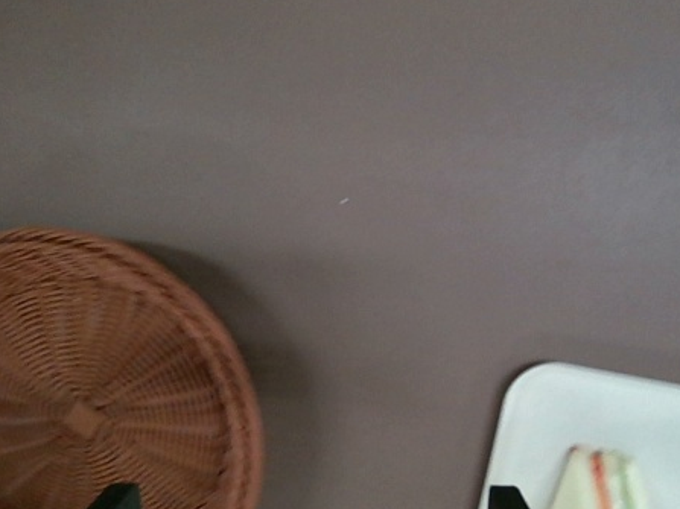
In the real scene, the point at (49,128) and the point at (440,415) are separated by 35.7 cm, point to point.
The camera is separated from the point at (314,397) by 43.8 cm.
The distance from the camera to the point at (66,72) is 44.3 cm.
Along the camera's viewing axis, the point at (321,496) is 44.4 cm out.
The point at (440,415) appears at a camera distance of 42.7 cm.
